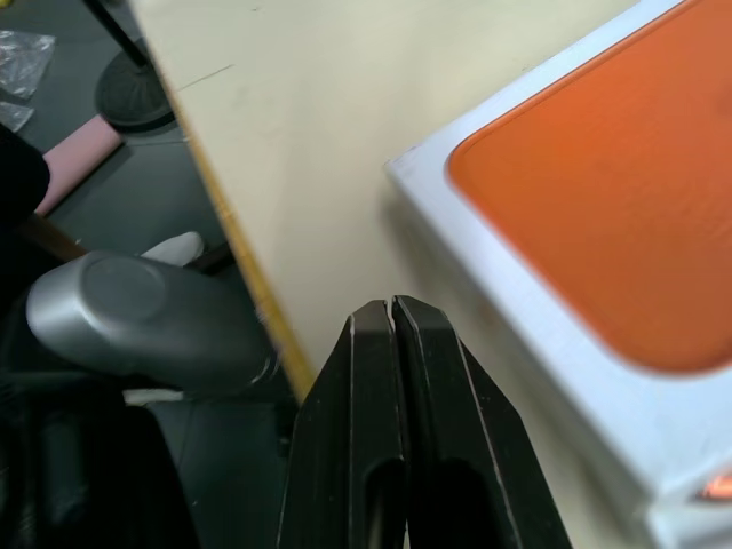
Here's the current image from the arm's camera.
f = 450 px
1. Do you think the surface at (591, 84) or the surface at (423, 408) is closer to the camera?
The surface at (423, 408).
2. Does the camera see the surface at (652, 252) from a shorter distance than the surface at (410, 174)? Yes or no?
Yes.
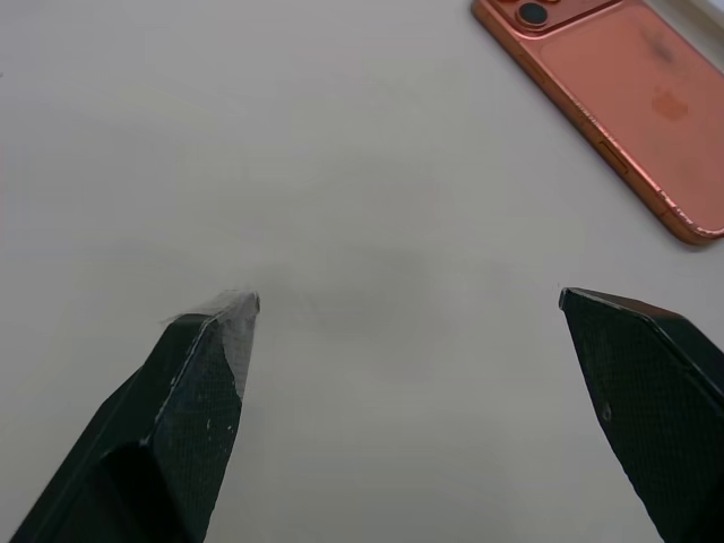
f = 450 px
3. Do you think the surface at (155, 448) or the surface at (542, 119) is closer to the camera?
The surface at (155, 448).
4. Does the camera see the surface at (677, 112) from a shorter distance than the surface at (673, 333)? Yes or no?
No.
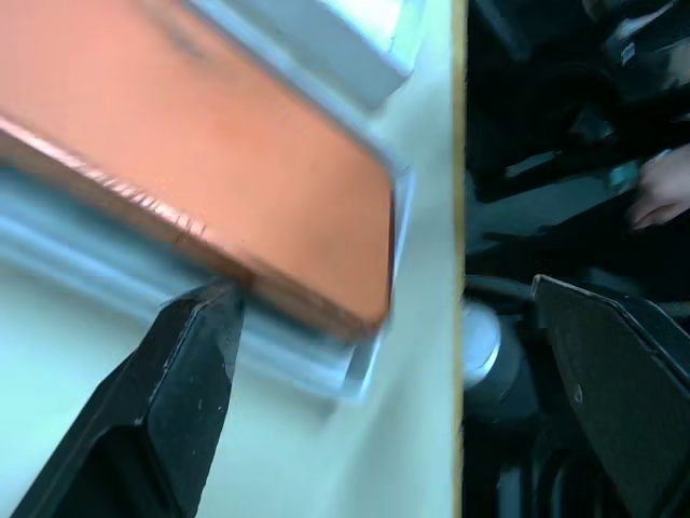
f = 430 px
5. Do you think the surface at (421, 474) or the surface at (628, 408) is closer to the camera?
The surface at (628, 408).
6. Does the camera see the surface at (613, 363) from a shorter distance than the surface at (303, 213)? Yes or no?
Yes.
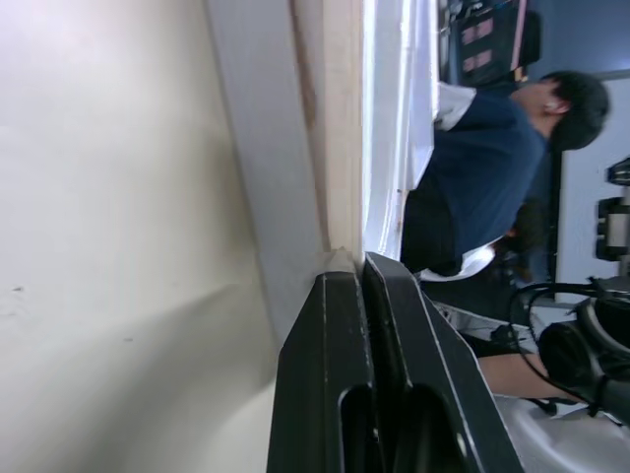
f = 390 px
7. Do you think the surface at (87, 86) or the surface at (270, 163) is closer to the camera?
The surface at (87, 86).
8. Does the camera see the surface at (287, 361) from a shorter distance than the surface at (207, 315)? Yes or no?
Yes.
